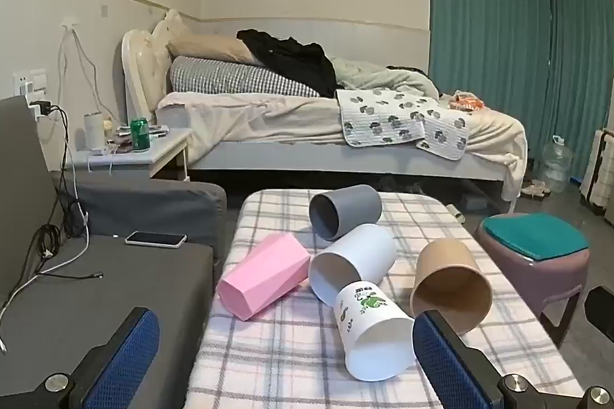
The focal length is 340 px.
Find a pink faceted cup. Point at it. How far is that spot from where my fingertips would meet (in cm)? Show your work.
Where the fingertips would meet: pixel (284, 307), depth ≈ 13.1 cm
Pink faceted cup: pixel (261, 276), depth ≈ 34.4 cm
Ahead = object depth - fingertip depth = 34.4 - 13.1 = 21.3 cm
Right of the fingertips ≈ -2.4 cm
Down from the fingertips ≈ 2.4 cm
Straight-line distance = √(ahead² + right² + down²) = √(21.3² + (-2.4)² + 2.4²) = 21.6 cm
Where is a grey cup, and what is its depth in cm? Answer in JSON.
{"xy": [344, 211], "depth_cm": 48.3}
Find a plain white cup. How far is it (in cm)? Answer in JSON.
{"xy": [352, 263], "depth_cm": 33.7}
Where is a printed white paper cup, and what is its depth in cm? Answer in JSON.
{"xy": [374, 332], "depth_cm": 25.6}
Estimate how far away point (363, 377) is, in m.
0.272
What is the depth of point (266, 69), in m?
1.687
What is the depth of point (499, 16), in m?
2.472
